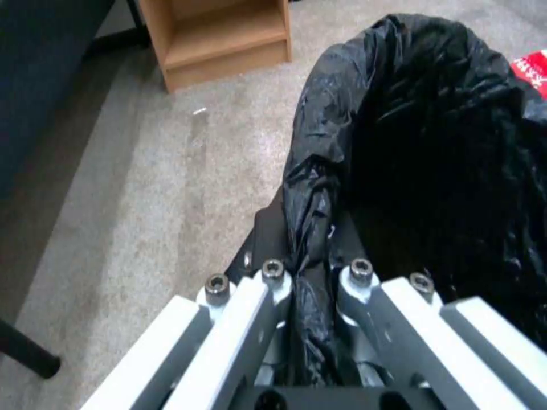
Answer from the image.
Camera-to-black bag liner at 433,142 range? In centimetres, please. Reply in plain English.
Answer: Seen from the camera, the black bag liner at 433,142 lies at a depth of 18.7 centimetres.
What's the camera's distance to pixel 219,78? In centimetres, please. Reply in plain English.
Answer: Pixel 219,78 appears at a camera distance of 88.8 centimetres.
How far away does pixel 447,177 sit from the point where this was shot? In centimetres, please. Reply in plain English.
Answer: Pixel 447,177 has a depth from the camera of 19.9 centimetres.
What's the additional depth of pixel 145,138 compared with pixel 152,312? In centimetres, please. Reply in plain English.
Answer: The front-to-back separation from pixel 152,312 back to pixel 145,138 is 28.9 centimetres.
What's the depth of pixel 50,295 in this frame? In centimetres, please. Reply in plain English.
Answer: From the viewpoint of this photo, pixel 50,295 is 52.1 centimetres away.
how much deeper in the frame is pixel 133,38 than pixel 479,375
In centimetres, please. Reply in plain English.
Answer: Relative to the camera, pixel 133,38 is deeper than pixel 479,375 by 107.5 centimetres.
